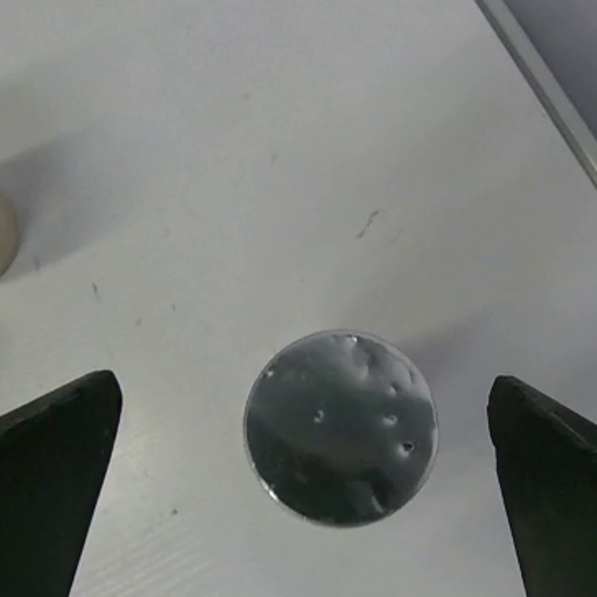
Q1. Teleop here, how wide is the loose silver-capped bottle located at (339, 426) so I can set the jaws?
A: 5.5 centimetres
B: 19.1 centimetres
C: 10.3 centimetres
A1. A

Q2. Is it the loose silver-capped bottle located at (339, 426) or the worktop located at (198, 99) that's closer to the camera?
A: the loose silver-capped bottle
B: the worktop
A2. A

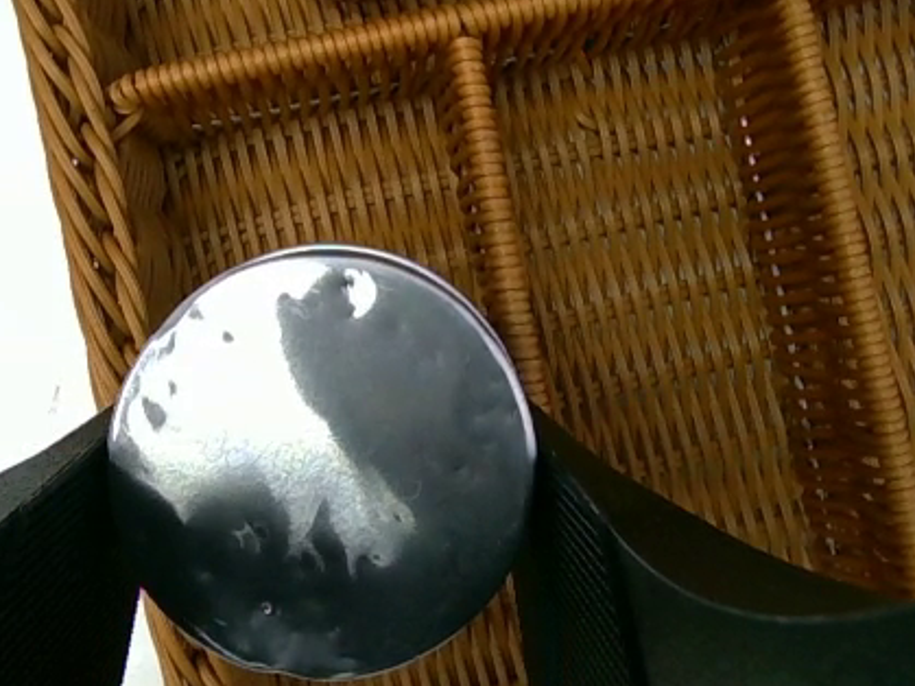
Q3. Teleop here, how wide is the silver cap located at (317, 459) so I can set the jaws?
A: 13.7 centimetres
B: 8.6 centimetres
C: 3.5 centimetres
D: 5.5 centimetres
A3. D

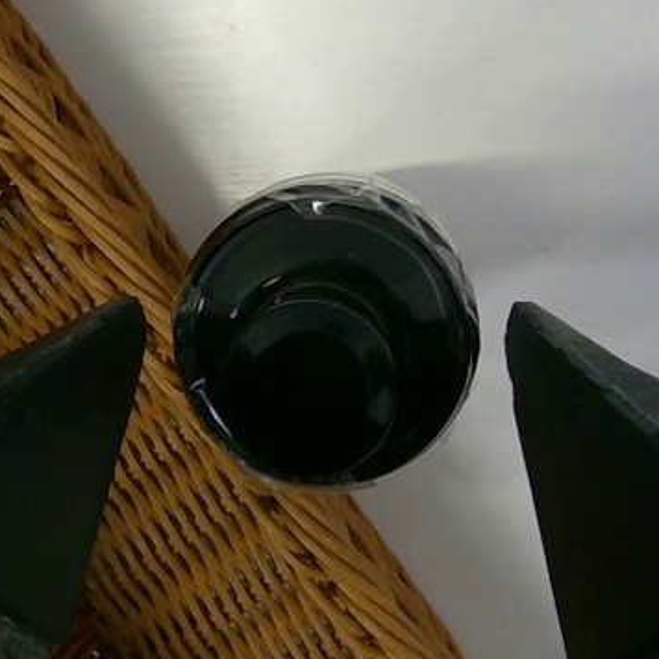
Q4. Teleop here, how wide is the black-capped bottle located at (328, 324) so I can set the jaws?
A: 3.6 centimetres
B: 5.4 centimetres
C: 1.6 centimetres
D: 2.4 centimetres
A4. B

